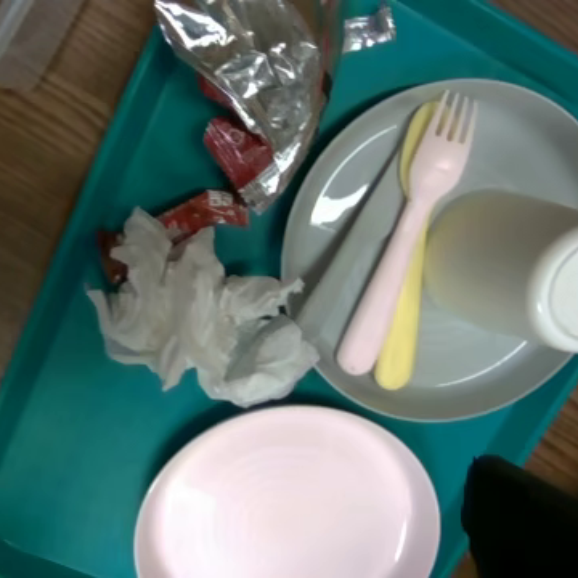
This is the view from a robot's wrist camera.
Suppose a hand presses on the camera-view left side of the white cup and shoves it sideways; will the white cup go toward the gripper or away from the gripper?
away from the gripper
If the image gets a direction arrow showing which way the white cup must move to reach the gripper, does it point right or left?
left
